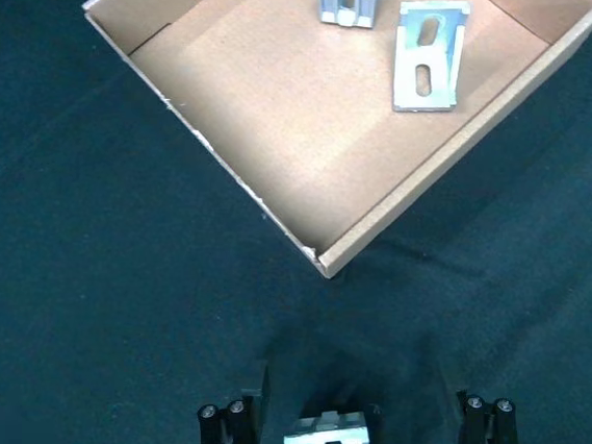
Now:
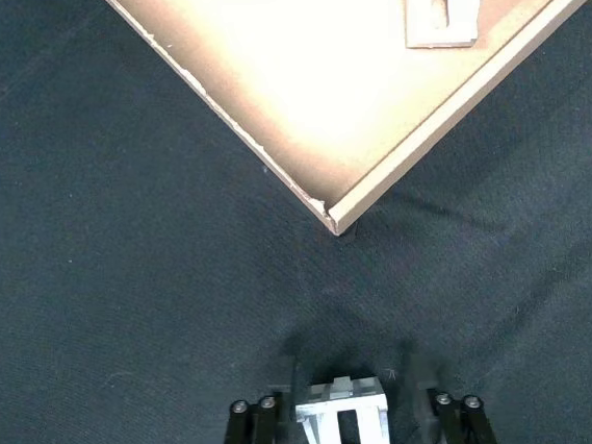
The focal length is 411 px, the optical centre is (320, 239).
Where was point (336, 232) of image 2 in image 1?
[327, 276]
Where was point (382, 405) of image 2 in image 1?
[364, 438]
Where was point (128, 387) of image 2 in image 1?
[129, 417]
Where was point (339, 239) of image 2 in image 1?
[330, 282]
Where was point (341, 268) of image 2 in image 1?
[332, 308]
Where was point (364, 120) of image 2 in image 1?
[355, 174]
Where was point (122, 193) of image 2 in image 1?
[133, 235]
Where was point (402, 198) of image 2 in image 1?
[387, 246]
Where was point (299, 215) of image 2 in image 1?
[293, 259]
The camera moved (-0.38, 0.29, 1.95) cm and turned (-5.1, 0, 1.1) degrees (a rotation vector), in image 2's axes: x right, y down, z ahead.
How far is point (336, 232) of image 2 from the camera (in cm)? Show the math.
Same point in image 1: (327, 276)
Lens distortion: small
Without the rotation = (327, 276) rotated by (5.1, 0, -1.1) degrees = (327, 239)
Disparity in x = 327 - 336 = -9 px, too small to triangulate
Depth ≈ 19.2 cm
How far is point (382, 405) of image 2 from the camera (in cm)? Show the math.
Same point in image 1: (364, 438)
Lens distortion: small
Without the rotation = (364, 438) rotated by (5.1, 0, -1.1) degrees = (366, 394)
Disparity in x = 366 - 382 = -16 px
Pixels from centre = 366 - 320 = 46 px
Depth = (focal length × move right - pixels from centre × move ahead) / disparity = (411 × (-0.38) - 46 × 1.95) / (-16) = (-156.18 - 89.7) / (-16) = -245.88 / (-16) = 15.4 cm
